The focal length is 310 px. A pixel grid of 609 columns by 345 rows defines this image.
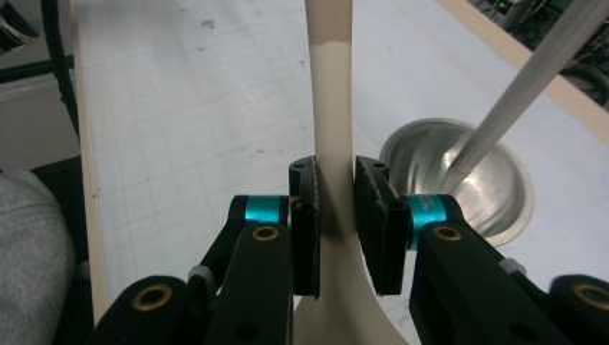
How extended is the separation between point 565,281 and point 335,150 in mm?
65

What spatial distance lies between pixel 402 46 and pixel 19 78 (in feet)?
5.449

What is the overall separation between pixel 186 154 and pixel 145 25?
24.8 centimetres

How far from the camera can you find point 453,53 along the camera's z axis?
1.320 ft

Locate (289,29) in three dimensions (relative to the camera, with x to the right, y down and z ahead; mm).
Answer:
(-20, -200, 435)

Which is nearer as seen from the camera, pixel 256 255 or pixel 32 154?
pixel 256 255

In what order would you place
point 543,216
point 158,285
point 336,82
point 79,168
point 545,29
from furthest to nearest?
1. point 545,29
2. point 79,168
3. point 543,216
4. point 336,82
5. point 158,285

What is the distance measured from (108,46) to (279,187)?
323mm

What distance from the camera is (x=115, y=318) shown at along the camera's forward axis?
48 millimetres

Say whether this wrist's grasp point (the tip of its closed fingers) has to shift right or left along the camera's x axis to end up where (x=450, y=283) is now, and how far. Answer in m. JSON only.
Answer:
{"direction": "right", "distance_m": 0.016}

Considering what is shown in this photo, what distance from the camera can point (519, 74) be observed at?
0.204 meters

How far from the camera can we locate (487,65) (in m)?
0.387

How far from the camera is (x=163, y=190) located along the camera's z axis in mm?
299

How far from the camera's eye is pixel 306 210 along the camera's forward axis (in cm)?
7.7

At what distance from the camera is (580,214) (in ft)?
0.906

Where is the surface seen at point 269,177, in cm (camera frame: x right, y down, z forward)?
(-3.4, 0.5, 30.4)

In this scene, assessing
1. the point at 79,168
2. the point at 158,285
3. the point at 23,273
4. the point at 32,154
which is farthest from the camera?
the point at 32,154

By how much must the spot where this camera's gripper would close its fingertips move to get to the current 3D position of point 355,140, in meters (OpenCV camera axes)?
(0.045, -0.042, 0.215)

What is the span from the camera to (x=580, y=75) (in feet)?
4.321

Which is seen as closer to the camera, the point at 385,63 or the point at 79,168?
the point at 385,63

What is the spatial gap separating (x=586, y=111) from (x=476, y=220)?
0.209 metres

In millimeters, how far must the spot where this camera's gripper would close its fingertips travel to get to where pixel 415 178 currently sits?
204

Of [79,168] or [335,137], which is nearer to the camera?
[335,137]

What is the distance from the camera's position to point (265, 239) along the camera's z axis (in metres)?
0.066

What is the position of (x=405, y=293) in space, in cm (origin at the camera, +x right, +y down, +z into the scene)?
(8.0, 9.5, 24.3)

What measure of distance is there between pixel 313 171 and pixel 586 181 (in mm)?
329

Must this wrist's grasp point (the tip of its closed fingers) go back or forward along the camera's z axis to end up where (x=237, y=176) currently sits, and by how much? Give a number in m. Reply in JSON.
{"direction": "forward", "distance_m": 0.193}
